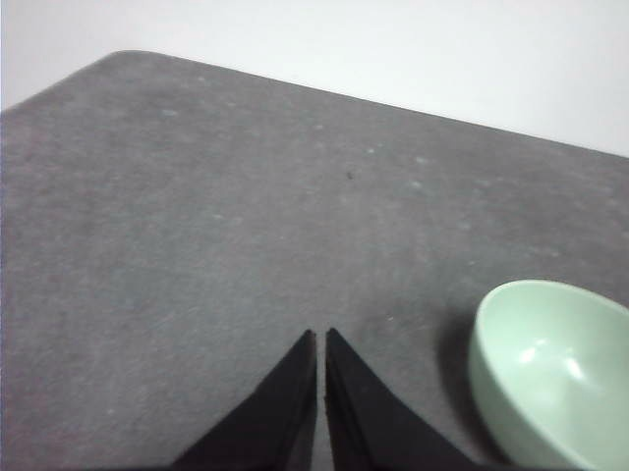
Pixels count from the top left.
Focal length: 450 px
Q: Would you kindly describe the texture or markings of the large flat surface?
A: It is dark grey with a mottled look and small lighter and darker specks.
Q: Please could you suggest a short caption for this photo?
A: Gripper over a grey surface beside a bowl
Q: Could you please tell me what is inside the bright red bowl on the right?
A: The bowl is pale green, not red.
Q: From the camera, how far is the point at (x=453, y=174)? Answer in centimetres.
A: ~54.5 centimeters
